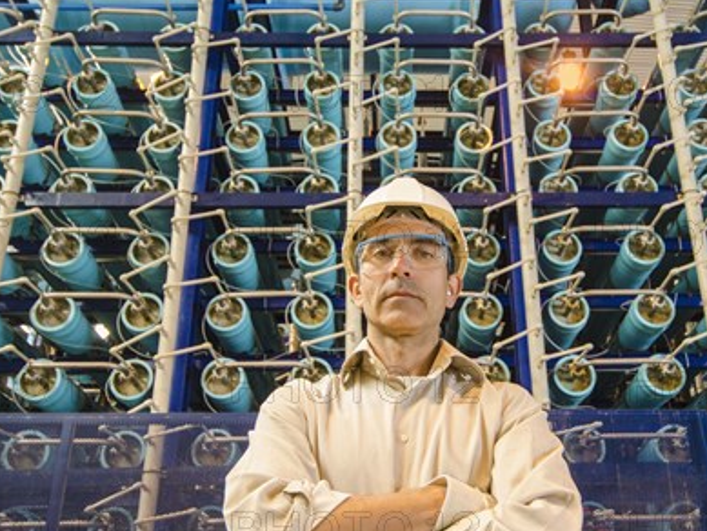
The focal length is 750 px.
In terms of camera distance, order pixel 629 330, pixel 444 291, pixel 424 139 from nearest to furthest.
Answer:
pixel 444 291, pixel 629 330, pixel 424 139

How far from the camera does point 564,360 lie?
282cm

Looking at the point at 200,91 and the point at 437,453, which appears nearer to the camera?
the point at 437,453

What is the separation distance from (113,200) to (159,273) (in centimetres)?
36

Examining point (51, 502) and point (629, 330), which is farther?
point (629, 330)

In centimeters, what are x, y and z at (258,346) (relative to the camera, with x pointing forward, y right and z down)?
(370, -46, 40)

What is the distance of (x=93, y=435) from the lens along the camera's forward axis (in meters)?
2.11

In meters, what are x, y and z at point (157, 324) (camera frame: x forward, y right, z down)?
(3.04, -0.78, 0.24)

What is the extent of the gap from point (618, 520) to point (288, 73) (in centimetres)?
300

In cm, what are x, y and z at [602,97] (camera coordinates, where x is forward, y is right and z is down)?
(346, 117, -79)

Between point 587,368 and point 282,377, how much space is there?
1186mm

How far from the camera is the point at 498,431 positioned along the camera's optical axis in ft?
4.06

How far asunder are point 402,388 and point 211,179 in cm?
254

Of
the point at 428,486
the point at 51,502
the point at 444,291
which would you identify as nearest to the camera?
the point at 428,486

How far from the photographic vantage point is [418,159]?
3.84 meters

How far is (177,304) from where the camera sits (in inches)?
114

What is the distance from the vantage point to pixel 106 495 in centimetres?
206

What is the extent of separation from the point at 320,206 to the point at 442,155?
151 centimetres

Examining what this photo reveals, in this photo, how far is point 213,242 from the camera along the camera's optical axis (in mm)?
3229

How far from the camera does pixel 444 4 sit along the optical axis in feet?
12.6

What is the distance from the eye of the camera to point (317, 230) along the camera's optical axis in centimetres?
328

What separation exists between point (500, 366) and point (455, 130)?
143 centimetres
